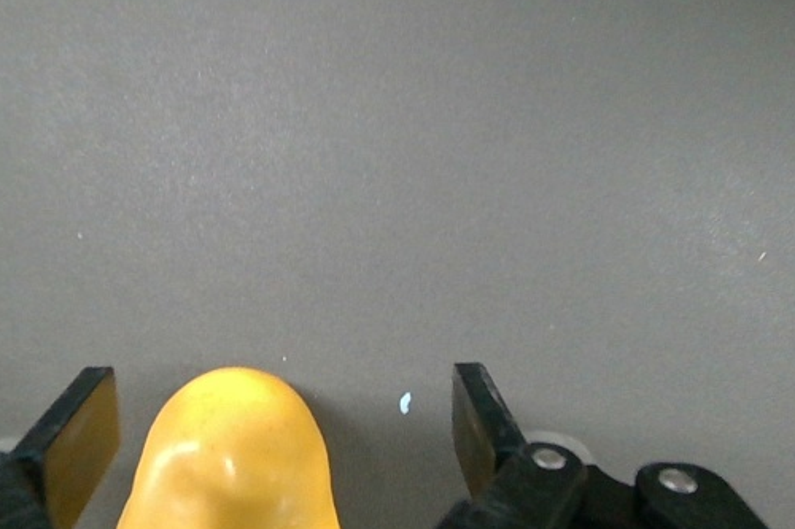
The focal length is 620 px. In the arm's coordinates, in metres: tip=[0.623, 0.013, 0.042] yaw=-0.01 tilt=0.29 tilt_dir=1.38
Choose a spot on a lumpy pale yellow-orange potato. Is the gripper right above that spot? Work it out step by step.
Lumpy pale yellow-orange potato: at (231, 464)
Where the gripper would land: (288, 399)
Gap right in the picture ≈ -0.015 m
Gap up in the picture ≈ -0.014 m
Picture right, in the arm's axes = (cos(yaw), sin(yaw)) = (cos(-0.01), sin(-0.01)) = (1.000, -0.010)
Picture up, in the arm's axes = (-sin(yaw), cos(yaw)) = (0.010, 1.000)
Move = gap right × picture right + gap up × picture up = -0.015 × (1.000, -0.010) + (-0.014) × (0.010, 1.000) = (-0.015, -0.014) m
New position = tip + move = (0.623, 0.013) + (-0.015, -0.014) = (0.608, -0.001) m
Length of the move = √((-0.015)² + (-0.014)²) = 0.021 m
Lined up (within 0.02 m)? 0.021 ≥ 0.02, so no
